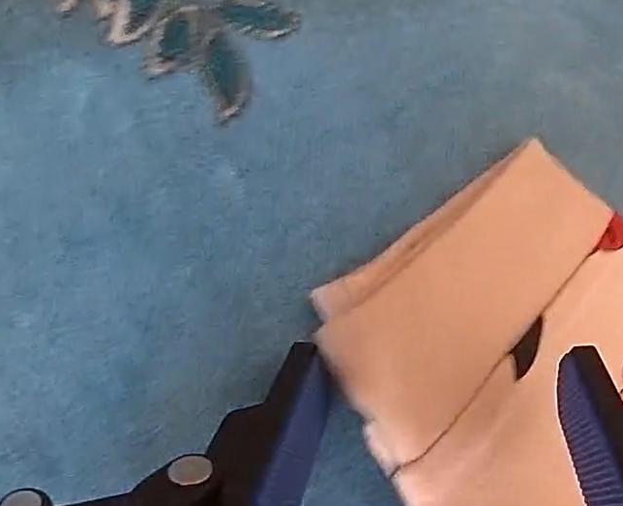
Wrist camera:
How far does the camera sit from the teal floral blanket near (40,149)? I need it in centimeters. 11.6 centimeters.
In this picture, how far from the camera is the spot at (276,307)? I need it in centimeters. 12.7 centimeters.
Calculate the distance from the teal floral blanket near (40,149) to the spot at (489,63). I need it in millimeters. 143 millimeters.
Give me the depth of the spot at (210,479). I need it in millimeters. 77 millimeters.
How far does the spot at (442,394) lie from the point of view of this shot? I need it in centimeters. 12.9 centimeters.
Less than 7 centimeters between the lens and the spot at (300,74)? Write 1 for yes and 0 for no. 0
